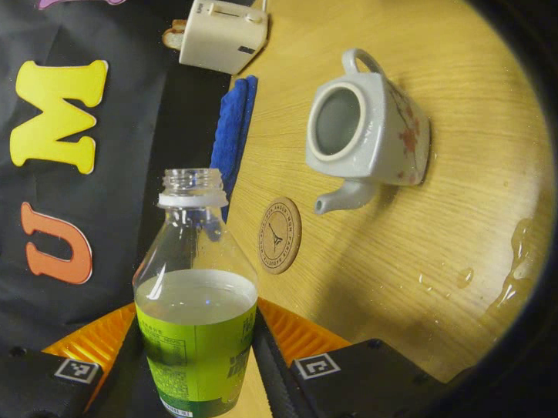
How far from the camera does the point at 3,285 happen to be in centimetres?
43.3

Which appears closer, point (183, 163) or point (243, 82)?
point (243, 82)

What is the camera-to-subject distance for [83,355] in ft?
0.181

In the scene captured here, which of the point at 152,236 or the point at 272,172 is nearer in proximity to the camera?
the point at 272,172

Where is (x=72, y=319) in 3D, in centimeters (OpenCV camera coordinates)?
(-69.4, 49.1, 57.5)

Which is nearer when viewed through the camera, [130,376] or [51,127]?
[130,376]

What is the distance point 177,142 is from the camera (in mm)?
535

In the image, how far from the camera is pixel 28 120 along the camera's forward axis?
13.44 inches

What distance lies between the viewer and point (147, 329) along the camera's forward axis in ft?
0.278

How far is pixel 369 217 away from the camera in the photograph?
0.516 ft

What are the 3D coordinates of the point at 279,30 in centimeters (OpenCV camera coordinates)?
(3.5, -32.5, 30.8)

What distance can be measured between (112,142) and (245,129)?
340 mm

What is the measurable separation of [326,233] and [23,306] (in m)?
1.090

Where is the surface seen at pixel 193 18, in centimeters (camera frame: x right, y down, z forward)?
(-9.9, -35.2, 27.1)

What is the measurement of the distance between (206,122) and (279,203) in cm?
39.8

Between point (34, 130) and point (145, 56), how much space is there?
37.1cm

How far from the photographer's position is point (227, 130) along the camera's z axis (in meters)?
0.441

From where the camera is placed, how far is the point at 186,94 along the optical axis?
1.630 feet

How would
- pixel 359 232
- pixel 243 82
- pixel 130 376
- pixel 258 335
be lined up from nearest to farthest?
pixel 130 376
pixel 258 335
pixel 359 232
pixel 243 82

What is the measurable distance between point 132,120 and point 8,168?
1.423ft

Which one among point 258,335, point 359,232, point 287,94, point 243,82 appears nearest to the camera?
point 258,335

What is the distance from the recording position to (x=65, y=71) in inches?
13.32

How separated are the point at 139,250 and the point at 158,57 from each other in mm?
594
